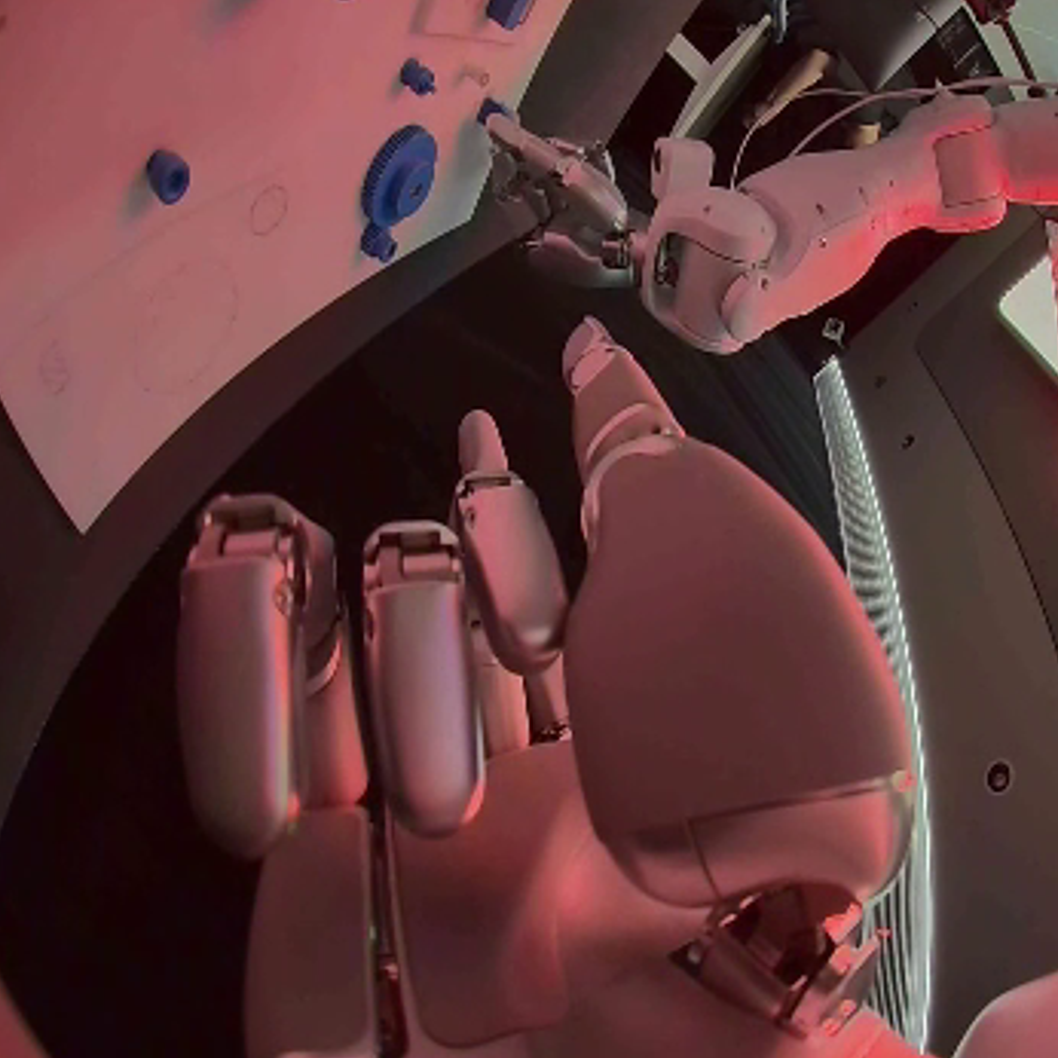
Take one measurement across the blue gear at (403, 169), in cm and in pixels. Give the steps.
Actual size ≈ 6.0 cm
Endpoints: (377, 224), (424, 128)
Apparent size = sqrt((424 - 377)^2 + (224 - 128)^2) = 107 px
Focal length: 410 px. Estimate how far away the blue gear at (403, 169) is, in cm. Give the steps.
Depth = focal length * actual size / apparent size = 410 * 6.0 / 107 = 23.0 cm
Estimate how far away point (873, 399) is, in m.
2.23
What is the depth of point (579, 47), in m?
0.32
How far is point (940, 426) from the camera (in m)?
1.67
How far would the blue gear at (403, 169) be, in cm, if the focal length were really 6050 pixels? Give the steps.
Depth = focal length * actual size / apparent size = 6050 * 6.0 / 107 = 339.3 cm
